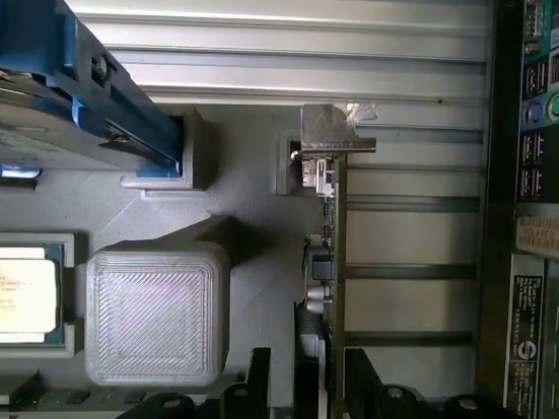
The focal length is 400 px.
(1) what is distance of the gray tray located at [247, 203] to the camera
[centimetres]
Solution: Its depth is about 22.0cm.
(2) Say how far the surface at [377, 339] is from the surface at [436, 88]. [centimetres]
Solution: ~14.9cm
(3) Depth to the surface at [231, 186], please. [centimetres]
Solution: About 21.9cm.
